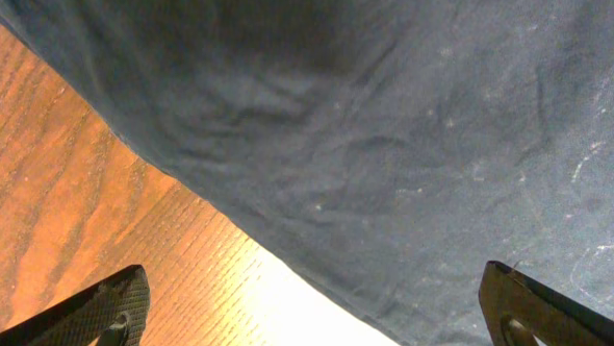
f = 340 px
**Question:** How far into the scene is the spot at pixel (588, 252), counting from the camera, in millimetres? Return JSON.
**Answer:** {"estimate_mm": 198}

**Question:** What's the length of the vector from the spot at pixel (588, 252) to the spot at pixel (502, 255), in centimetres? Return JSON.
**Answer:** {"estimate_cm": 5.2}

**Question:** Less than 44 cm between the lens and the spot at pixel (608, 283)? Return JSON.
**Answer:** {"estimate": true}

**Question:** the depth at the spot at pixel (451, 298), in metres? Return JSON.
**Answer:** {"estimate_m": 0.207}

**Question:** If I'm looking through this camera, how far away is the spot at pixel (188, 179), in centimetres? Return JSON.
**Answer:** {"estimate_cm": 18.8}

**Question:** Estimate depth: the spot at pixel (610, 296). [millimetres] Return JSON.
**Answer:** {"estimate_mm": 206}

